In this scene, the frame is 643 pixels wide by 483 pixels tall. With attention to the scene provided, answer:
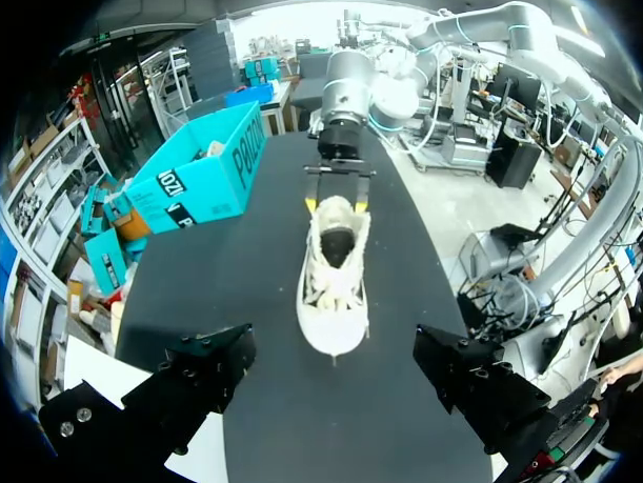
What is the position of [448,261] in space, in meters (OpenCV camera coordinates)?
(0.699, 0.104, 1.079)

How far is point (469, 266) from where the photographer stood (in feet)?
3.126

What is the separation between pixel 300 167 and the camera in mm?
574

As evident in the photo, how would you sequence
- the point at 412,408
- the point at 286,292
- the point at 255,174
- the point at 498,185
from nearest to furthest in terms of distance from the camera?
the point at 412,408, the point at 286,292, the point at 255,174, the point at 498,185

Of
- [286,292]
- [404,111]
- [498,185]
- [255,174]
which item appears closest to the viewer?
[286,292]

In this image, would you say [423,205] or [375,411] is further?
[423,205]

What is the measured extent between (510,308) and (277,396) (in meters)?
1.113

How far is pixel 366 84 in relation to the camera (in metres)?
0.358

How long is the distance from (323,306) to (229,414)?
218mm

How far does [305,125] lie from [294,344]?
133.0cm

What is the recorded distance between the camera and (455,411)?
0.181 feet

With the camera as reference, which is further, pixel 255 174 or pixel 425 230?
pixel 255 174

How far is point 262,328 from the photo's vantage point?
1.021 ft

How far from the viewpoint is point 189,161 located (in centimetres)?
63.5

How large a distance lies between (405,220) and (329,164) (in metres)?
0.185

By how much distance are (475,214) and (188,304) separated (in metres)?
1.821

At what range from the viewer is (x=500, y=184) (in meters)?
1.604

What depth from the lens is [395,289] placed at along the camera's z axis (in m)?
0.332

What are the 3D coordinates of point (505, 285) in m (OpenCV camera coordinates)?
(0.840, 0.192, 0.745)

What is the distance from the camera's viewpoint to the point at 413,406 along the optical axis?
0.215 m

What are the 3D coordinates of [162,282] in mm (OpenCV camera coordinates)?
(-343, 81, 381)

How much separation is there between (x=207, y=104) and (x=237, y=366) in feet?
5.541
